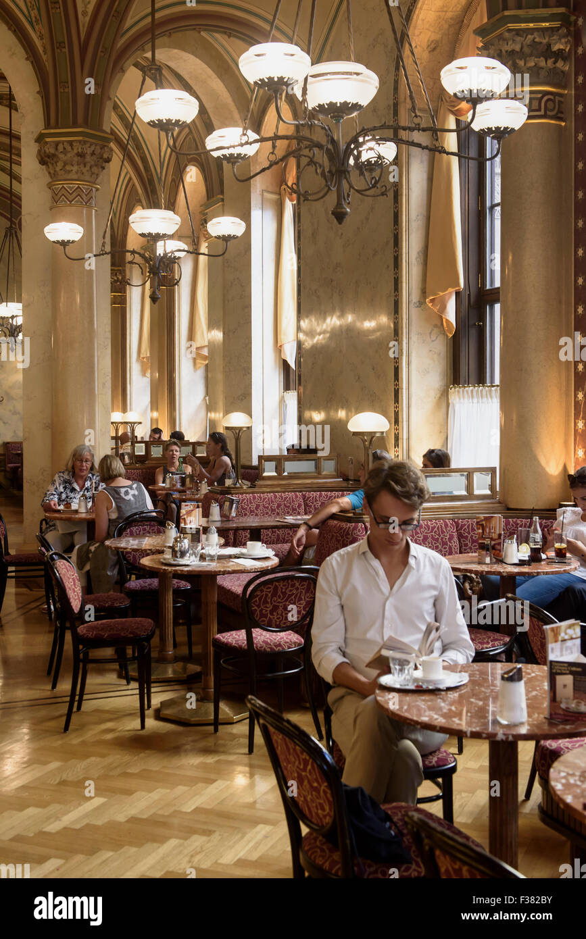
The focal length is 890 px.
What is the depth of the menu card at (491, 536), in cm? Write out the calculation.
Edges: (489, 515), (489, 562)
Physical size ≈ 27.1 cm
Apparent size = 562 − 515 = 47 px
Depth = focal length × physical size ÷ apparent size = 890 × 27.1 ÷ 47 = 513.2 cm
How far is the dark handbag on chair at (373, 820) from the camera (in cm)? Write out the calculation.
Edges: (349, 786), (389, 865)
Physical size ≈ 20.9 cm
Apparent size = √((389 − 349)² + (865 − 786)²) = 89 px
Depth = focal length × physical size ÷ apparent size = 890 × 20.9 ÷ 89 = 209.0 cm
